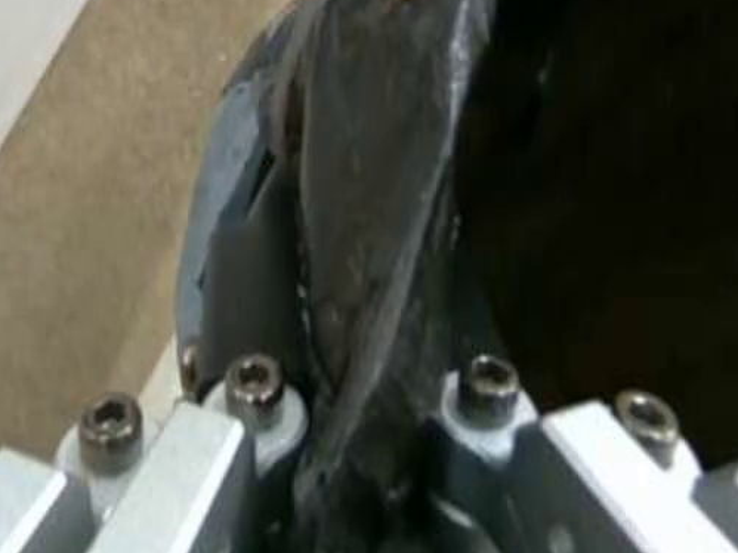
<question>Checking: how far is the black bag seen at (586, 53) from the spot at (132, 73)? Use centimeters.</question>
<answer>48.6 centimeters.</answer>
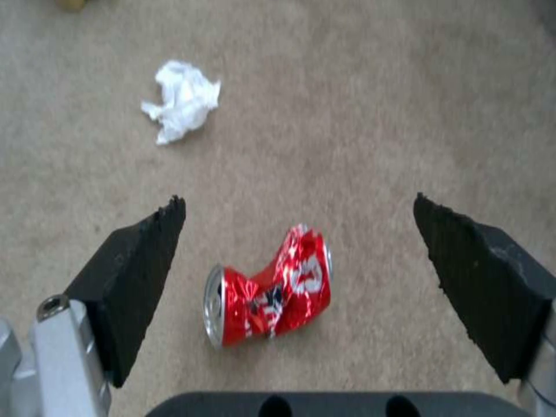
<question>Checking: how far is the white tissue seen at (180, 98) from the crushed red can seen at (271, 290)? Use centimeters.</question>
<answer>21.8 centimeters.</answer>
